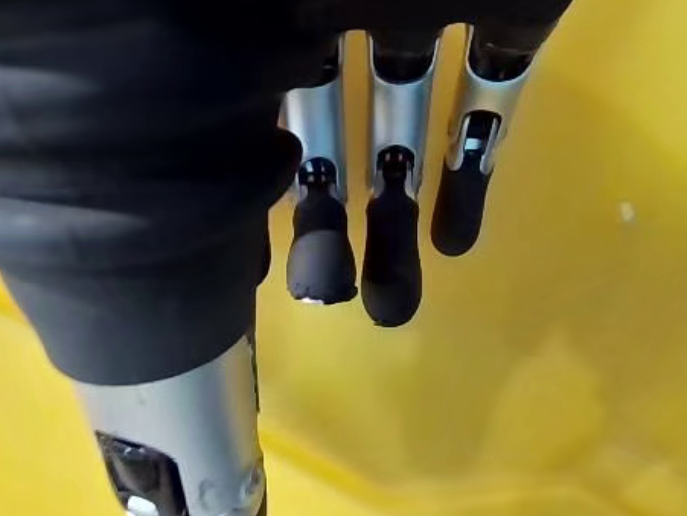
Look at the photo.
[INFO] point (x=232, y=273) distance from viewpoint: 6.2 centimeters
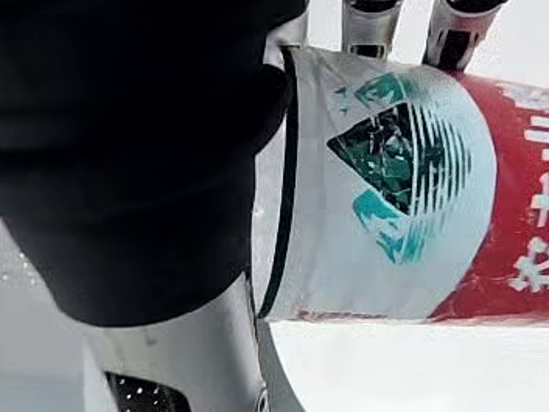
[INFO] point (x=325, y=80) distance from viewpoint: 8.7 centimeters
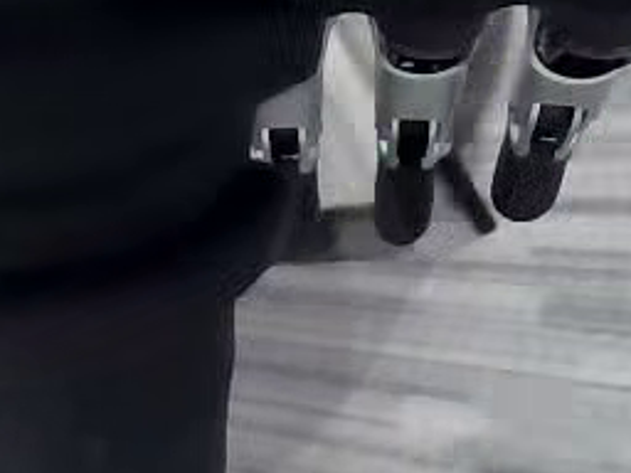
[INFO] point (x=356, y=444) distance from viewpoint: 65.6 centimeters
